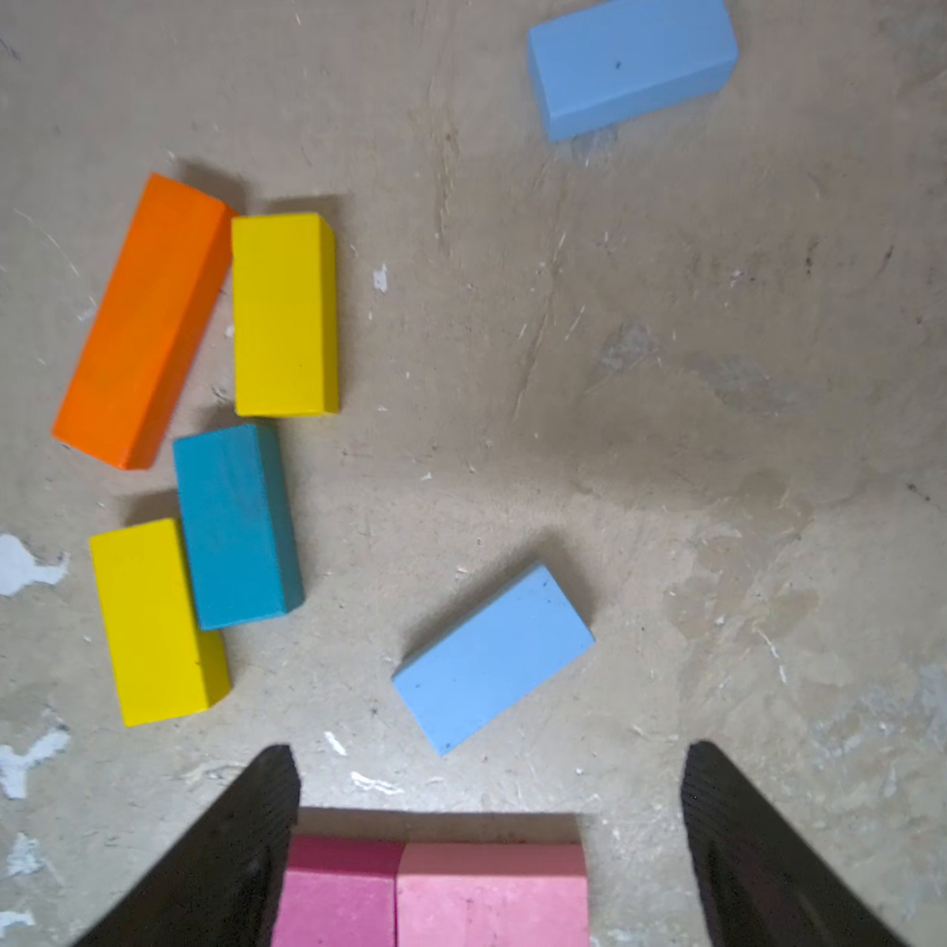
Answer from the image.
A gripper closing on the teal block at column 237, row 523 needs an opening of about thirty-four millimetres.
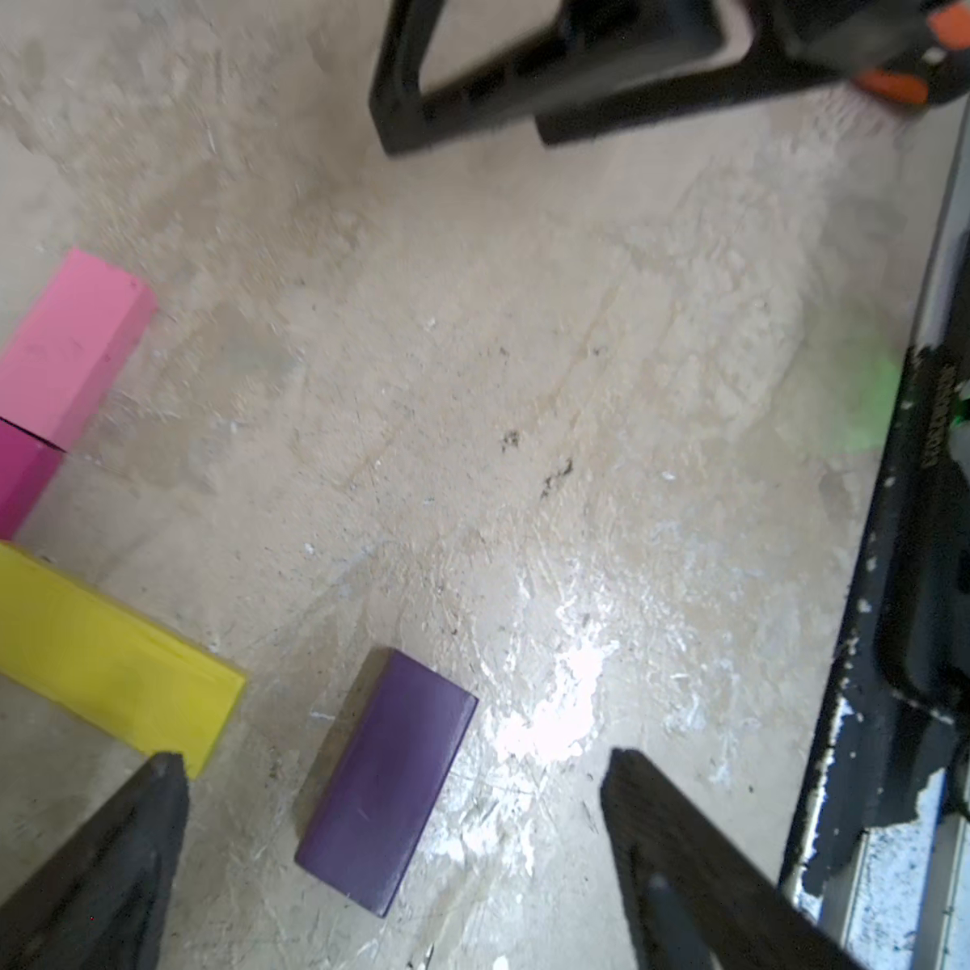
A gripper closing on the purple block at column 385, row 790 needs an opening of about twenty-nine millimetres.
